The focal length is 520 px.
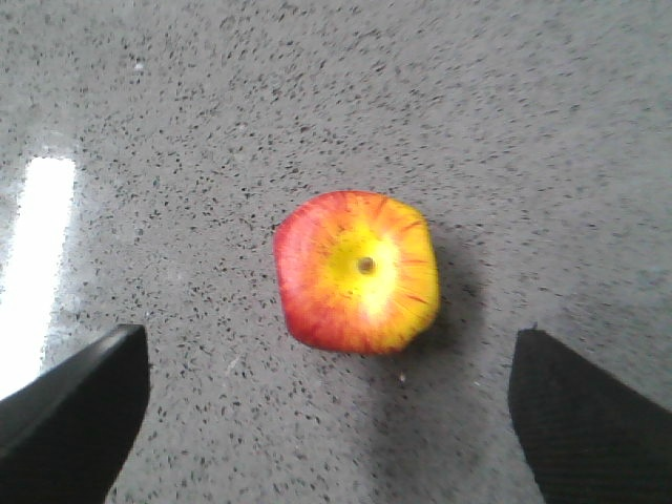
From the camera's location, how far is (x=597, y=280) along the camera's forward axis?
0.266 meters

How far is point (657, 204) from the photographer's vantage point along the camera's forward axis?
27.8 cm

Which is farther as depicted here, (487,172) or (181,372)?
(487,172)

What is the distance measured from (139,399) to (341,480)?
0.158 metres

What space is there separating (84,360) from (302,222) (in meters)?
0.117

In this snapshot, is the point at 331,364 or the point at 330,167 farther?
the point at 330,167

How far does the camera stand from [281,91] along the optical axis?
28.0cm

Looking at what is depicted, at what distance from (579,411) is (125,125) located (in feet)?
0.832

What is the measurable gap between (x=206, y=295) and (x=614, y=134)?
23.3 cm

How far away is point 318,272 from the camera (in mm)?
196

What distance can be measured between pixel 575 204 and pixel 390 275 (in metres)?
0.136

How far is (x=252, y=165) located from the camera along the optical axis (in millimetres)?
270

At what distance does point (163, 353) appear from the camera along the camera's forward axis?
246 millimetres

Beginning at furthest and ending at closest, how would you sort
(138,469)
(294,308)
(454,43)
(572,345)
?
(454,43)
(572,345)
(138,469)
(294,308)

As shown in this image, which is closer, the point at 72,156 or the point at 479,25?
the point at 72,156

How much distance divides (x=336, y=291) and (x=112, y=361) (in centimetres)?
10.7

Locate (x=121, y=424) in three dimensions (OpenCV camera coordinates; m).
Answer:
(-0.040, 0.036, 0.100)

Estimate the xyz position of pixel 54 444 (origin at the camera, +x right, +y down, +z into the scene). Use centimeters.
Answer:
(-4.2, 3.1, 7.8)

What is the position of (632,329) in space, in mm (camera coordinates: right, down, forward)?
(150, 47, 262)

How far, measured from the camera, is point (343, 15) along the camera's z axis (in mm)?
293

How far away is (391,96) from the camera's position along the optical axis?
28.3 cm

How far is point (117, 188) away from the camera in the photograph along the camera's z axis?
0.264 meters

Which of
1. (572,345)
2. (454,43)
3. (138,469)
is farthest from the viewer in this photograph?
(454,43)
